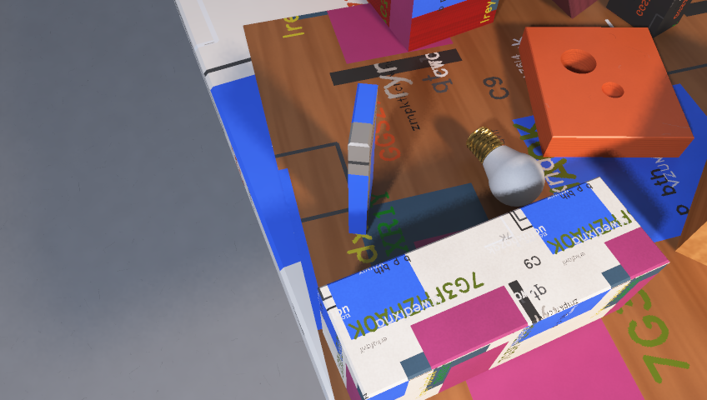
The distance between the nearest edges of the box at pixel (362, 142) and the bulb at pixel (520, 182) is 0.05 m.
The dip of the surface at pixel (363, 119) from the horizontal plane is 0 deg.
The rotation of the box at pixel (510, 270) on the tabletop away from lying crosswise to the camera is 24 deg.
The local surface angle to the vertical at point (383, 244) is 90 deg.
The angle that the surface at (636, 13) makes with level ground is 90 deg.
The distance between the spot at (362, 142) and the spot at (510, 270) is 0.07 m.
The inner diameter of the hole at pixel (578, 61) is 0.02 m.
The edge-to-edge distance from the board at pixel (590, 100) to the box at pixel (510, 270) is 0.04 m.
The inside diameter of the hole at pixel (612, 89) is 0.01 m.
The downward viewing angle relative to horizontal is 57 deg.
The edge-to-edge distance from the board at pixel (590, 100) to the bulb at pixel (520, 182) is 0.02 m.
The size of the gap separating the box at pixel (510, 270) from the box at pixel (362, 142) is 0.03 m.
